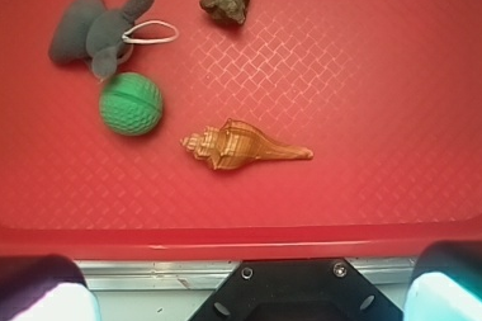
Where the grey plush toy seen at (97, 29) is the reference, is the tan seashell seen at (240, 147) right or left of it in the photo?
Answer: right
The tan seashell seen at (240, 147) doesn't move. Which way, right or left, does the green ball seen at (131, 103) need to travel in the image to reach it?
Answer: right
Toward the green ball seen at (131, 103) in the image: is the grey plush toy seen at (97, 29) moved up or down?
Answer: down
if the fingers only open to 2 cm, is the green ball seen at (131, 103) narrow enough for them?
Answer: no
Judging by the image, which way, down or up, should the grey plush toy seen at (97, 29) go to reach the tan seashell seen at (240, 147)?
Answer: down
